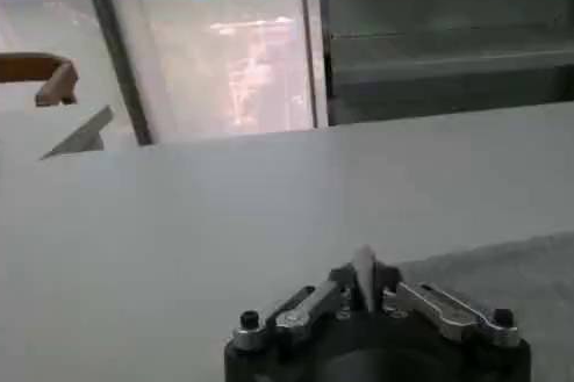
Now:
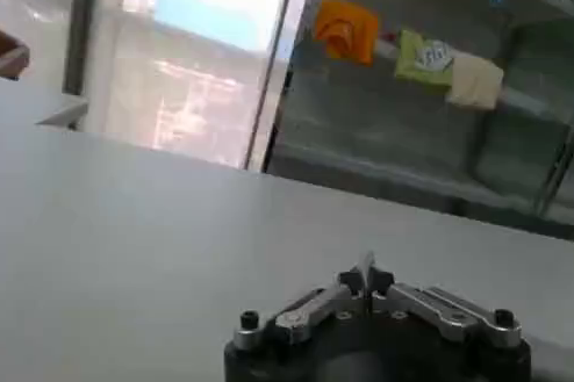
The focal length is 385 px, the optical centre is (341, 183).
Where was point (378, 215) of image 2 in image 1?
[490, 139]
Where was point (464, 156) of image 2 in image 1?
[570, 7]
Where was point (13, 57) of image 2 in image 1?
[60, 75]
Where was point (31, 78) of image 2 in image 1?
[92, 87]
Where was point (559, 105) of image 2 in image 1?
out of view
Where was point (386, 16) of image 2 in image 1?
out of view
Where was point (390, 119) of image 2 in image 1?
out of view
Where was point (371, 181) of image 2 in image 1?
[457, 78]
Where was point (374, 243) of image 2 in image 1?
[502, 194]
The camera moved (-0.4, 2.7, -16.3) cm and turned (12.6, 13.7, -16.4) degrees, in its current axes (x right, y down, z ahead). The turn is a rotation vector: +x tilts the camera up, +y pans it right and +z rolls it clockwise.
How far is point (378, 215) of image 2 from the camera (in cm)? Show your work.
In image 1: (490, 139)
Lens distortion: small
Corrected for the turn = (490, 139) rotated by (-12.6, -13.7, 16.4) degrees = (387, 252)
Disparity in y = 252 - 215 = 37 px
Pixels from centre = 252 - 183 = 69 px
Depth = (focal length × move down - pixels from centre × move ahead) / disparity = (385 × 2.7 - 69 × (-16.3)) / 37 = (1039.5 - (-1124.7)) / 37 = 2164.2 / 37 = 58.5 cm
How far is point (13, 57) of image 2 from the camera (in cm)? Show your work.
In image 1: (60, 75)
Lens distortion: small
Corrected for the turn = (60, 75) rotated by (-12.6, -13.7, 16.4) degrees = (-45, 48)
Disparity in x = -45 - 13 = -58 px
Pixels from centre = -45 - 341 = -386 px
Depth = (focal length × move right - pixels from centre × move ahead) / disparity = (385 × (-0.4) - (-386) × (-16.3)) / (-58) = (-154 - 6291.8) / (-58) = -6445.8 / (-58) = 111.1 cm
